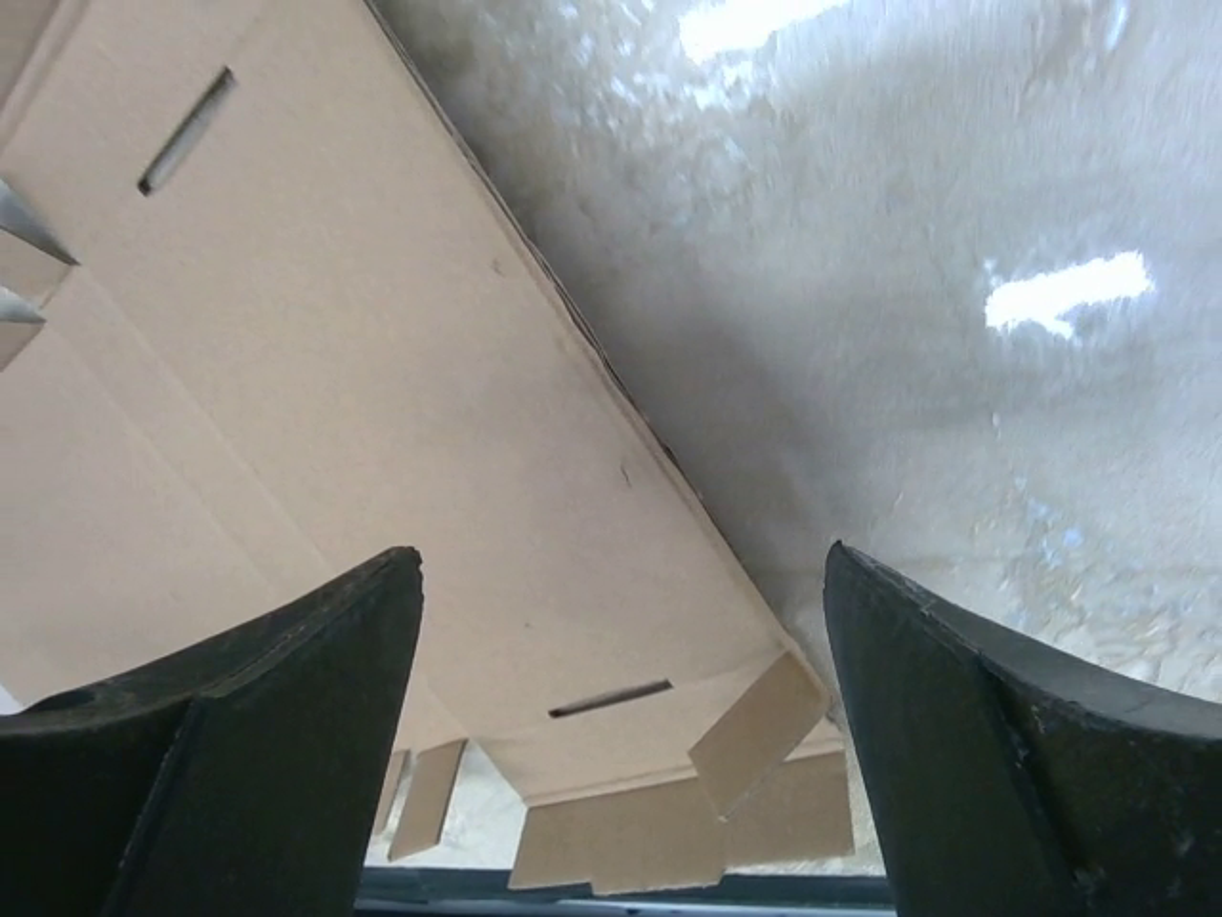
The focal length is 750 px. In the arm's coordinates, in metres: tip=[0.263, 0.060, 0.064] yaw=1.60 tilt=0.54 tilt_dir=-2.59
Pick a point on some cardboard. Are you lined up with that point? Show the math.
Cardboard: pixel (308, 358)
Going straight down, the gripper lands at: (679, 462)
Offset right in the image ≈ -0.109 m
Offset up in the image ≈ 0.019 m
Image right, in the arm's axes = (cos(yaw), sin(yaw)) = (cos(1.60), sin(1.60)) = (-0.029, 1.000)
Image up, in the arm's axes = (-sin(yaw), cos(yaw)) = (-1.000, -0.029)
Move = offset right * image right + offset up * image up = -0.109 * (-0.029, 1.000) + 0.019 * (-1.000, -0.029) = (-0.016, -0.110) m
New position = tip + move = (0.263, 0.060) + (-0.016, -0.110) = (0.247, -0.050) m
Distance to move = sqrt((-0.016)^2 + (-0.110)^2) = 0.111 m
Lined up (within 0.02 m)? 0.111 >= 0.02, so no
